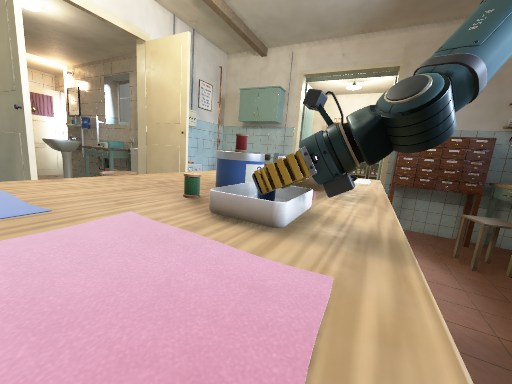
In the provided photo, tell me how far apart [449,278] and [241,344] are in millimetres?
2430

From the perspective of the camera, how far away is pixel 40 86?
490.8cm

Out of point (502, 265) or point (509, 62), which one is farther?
point (509, 62)

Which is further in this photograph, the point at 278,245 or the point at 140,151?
the point at 140,151

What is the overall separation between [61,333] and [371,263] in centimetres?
22.1

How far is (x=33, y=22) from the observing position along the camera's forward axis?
2.79 meters

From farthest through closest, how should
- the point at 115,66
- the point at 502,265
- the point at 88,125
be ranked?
the point at 88,125 → the point at 115,66 → the point at 502,265

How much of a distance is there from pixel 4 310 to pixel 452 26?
13.205ft

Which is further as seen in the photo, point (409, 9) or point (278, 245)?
point (409, 9)

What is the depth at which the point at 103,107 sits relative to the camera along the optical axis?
401.6 cm

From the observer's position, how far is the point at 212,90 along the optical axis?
3.81 metres

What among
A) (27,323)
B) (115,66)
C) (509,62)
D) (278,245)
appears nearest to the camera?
(27,323)

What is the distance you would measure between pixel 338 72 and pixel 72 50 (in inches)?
166.15

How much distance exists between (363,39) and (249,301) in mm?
3892

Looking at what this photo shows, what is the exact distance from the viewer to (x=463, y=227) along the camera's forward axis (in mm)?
2182

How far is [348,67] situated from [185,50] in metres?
2.22

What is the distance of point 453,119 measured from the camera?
238mm

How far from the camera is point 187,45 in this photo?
91.68 inches

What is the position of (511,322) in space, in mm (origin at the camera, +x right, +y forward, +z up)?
(1552, 1344, -793)

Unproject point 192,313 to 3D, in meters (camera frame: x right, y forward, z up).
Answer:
(-0.035, 0.123, -0.068)

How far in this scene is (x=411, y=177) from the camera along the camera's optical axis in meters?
2.73

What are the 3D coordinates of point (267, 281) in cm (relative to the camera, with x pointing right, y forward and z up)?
(0.8, 15.9, -6.4)

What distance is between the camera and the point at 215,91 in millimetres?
3883
